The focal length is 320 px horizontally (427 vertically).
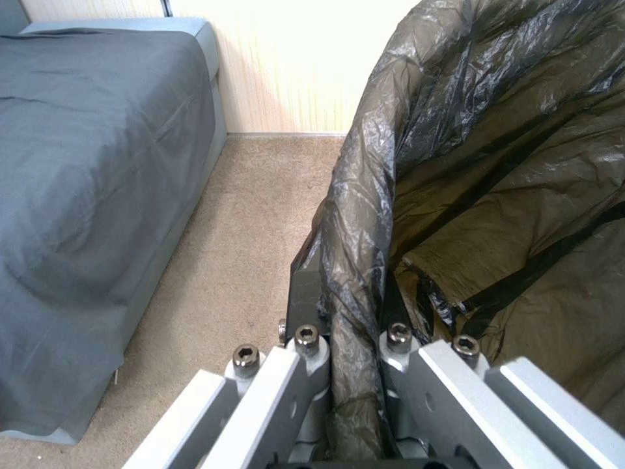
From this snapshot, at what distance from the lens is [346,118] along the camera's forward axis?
102.9 cm

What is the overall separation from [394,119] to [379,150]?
1.2 cm

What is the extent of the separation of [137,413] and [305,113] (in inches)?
30.45

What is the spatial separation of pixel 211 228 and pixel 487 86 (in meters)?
0.758

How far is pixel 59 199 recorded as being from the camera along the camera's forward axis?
0.425 meters

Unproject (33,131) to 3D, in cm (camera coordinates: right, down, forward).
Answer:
(-45.8, -12.8, 51.5)

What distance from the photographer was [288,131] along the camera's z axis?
3.544 feet

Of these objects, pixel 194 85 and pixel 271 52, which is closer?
pixel 194 85

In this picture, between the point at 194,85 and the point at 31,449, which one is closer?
the point at 31,449

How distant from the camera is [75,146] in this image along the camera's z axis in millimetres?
484

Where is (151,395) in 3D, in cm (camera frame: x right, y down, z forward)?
(-29.8, 21.8, 58.1)

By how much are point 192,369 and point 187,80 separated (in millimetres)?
478

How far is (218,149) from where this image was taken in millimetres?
1010

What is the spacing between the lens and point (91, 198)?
0.460 metres

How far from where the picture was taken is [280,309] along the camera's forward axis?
0.681 meters

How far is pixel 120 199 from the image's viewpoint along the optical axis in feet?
1.675

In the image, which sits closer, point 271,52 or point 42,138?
point 42,138
